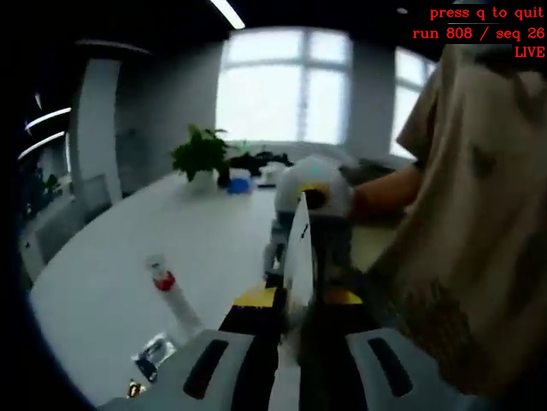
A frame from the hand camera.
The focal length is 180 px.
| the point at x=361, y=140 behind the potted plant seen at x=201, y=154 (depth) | 1.14 metres. |
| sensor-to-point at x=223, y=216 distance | 0.71 metres. |
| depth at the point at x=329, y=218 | 0.17 metres. |
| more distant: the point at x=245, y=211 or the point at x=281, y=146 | The point at x=281, y=146. |
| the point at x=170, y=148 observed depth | 2.07 metres. |
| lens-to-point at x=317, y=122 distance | 2.02 metres. |
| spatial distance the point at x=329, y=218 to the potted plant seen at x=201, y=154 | 0.92 metres. |
